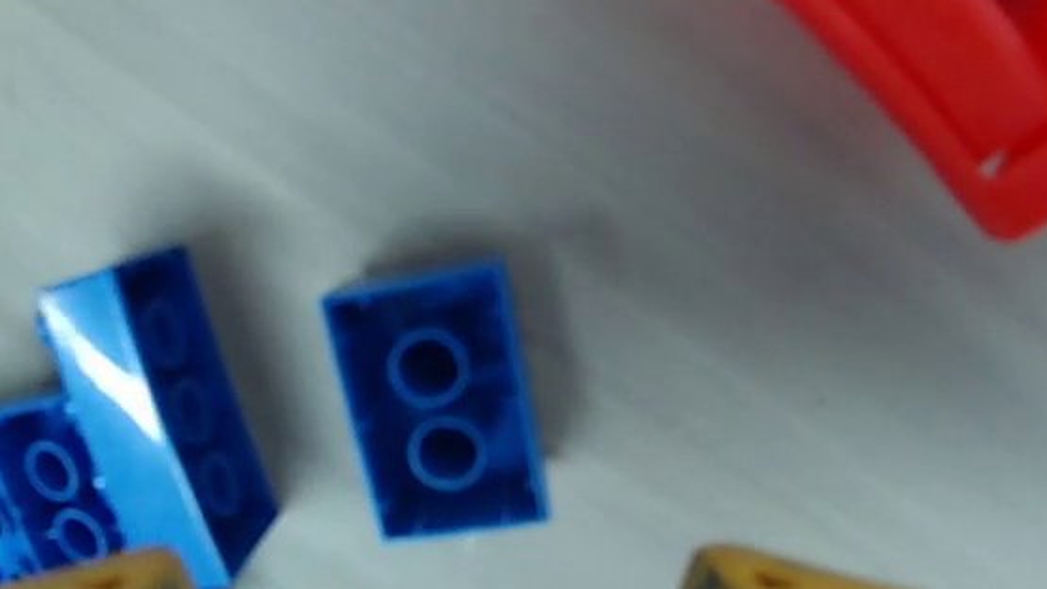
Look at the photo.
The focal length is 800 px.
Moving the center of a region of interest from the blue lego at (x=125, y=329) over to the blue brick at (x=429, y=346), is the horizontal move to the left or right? Right.
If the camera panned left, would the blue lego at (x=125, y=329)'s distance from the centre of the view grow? No.
